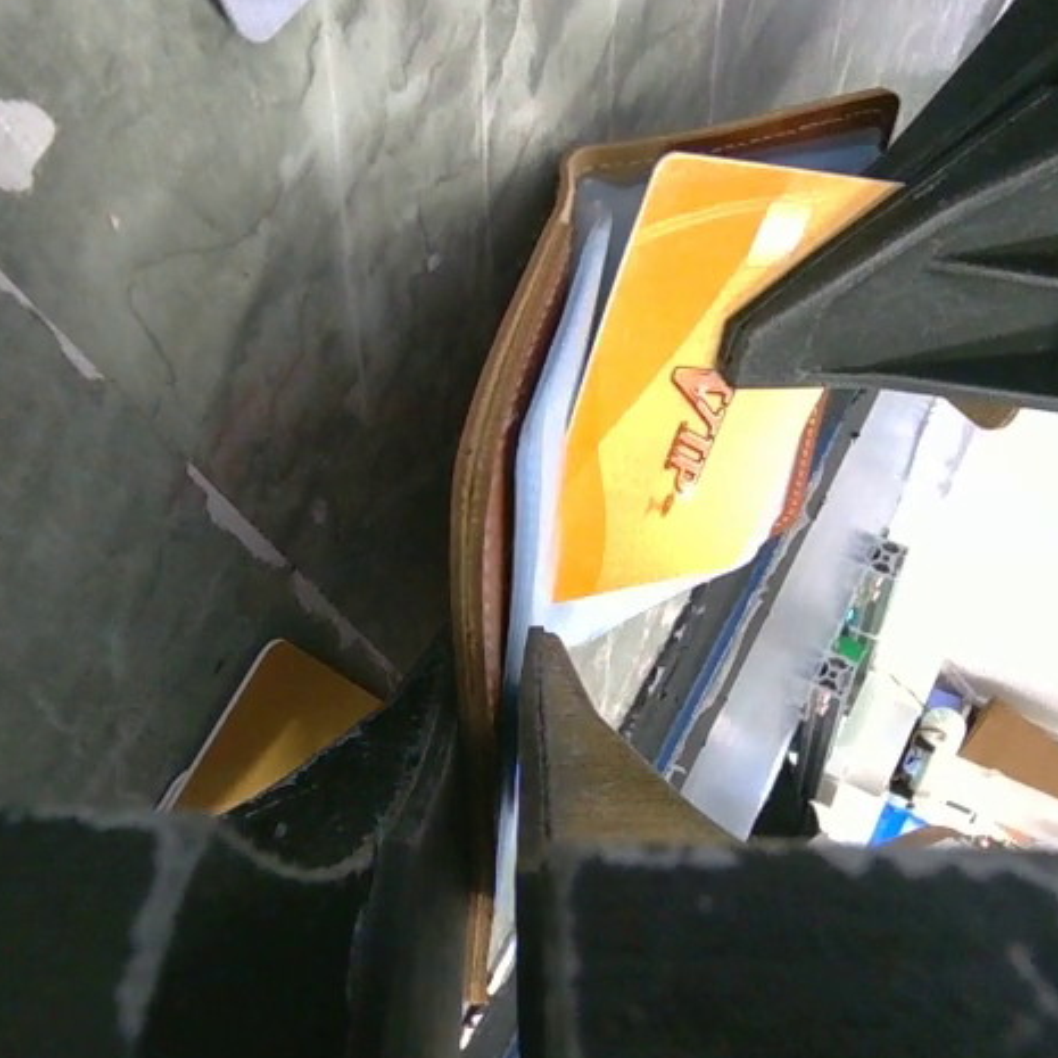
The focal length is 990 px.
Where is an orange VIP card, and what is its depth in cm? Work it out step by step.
Position in the image: (679, 465)
Opposite edges: (627, 587), (779, 166)
Size in the image = √((779 − 627)² + (587 − 166)²) = 448 px
Physical size ≈ 7.7 cm
Depth = focal length × physical size ÷ size in the image = 990 × 7.7 ÷ 448 = 17.0 cm
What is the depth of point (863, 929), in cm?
3.2
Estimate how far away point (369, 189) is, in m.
0.11
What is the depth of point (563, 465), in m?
0.15
